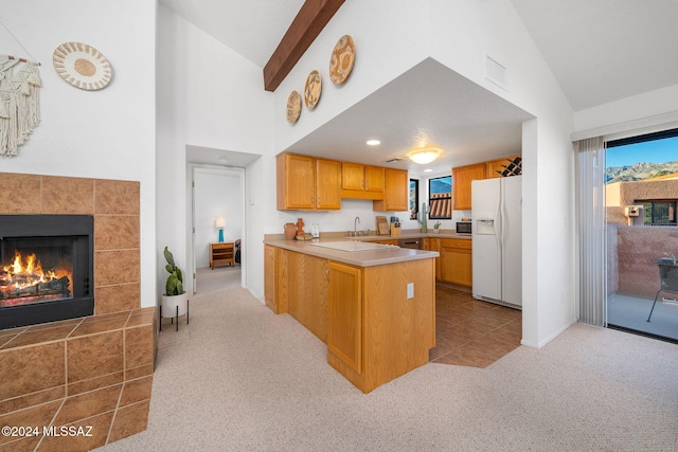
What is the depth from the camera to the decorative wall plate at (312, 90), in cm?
261.5
